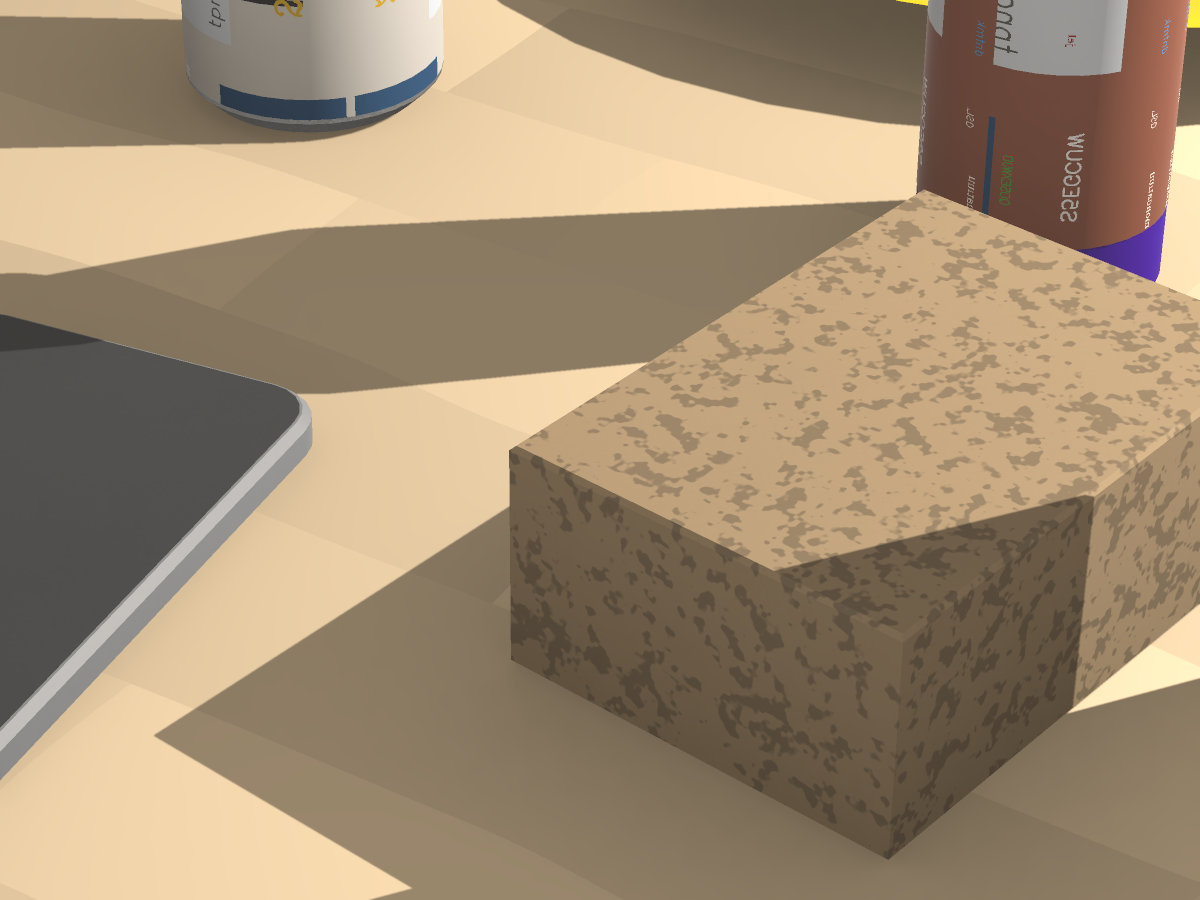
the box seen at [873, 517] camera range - 52 cm.
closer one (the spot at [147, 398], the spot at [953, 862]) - The spot at [953, 862].
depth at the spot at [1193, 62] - 74 cm.
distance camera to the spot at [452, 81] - 73 cm.
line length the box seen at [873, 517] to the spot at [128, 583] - 12 cm.
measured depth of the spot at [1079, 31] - 62 cm.
